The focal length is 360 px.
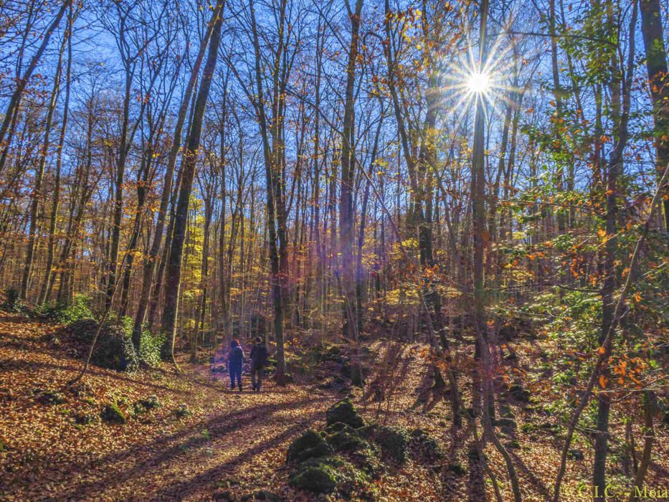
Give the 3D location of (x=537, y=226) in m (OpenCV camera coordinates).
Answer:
(3.05, -0.36, 5.33)

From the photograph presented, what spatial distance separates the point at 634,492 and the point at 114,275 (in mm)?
11719

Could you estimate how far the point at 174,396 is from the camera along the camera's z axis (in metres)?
8.49

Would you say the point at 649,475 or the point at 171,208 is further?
the point at 171,208

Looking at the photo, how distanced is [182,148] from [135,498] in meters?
12.0

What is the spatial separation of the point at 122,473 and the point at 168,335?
7.09 metres

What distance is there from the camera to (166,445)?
6164 mm

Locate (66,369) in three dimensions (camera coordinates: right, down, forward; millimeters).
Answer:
(-5485, 2427, 7262)

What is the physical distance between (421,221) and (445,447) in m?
5.23

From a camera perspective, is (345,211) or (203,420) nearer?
(203,420)

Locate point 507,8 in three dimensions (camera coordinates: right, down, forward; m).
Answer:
(3.03, -4.26, 6.23)

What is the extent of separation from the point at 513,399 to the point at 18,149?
1692 centimetres

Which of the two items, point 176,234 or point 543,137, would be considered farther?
point 176,234

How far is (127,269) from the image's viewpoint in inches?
454

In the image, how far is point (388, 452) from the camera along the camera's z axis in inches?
276

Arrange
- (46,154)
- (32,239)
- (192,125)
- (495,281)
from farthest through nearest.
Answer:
(32,239), (192,125), (46,154), (495,281)

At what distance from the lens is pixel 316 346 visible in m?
18.4

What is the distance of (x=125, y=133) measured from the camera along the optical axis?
13.7 m

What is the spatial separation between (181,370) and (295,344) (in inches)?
261

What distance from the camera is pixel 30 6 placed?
23.1 feet

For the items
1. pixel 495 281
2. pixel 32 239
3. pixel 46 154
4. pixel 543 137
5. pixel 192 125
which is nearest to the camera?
pixel 543 137

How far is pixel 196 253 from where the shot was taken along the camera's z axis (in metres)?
25.3

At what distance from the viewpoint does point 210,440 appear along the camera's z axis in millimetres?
6785
